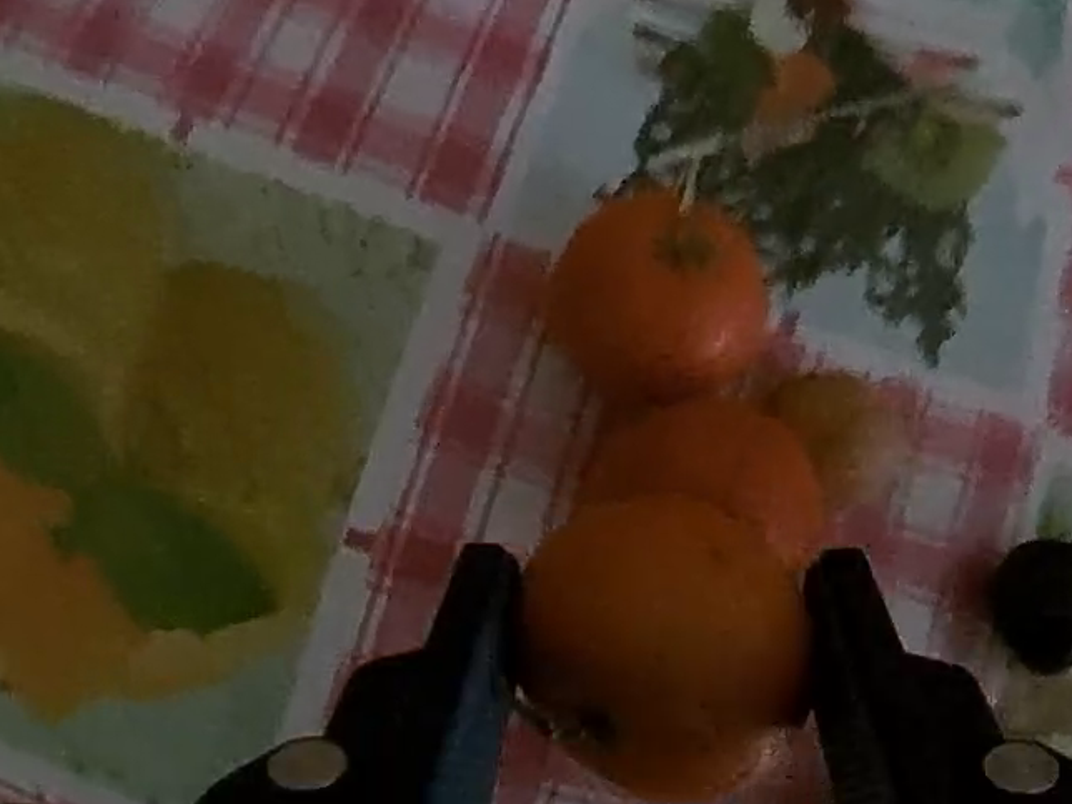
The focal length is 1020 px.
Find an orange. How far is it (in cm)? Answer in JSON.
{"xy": [665, 630], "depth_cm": 10.2}
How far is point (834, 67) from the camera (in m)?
0.222
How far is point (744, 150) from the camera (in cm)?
21.0
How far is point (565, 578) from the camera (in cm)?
10.6
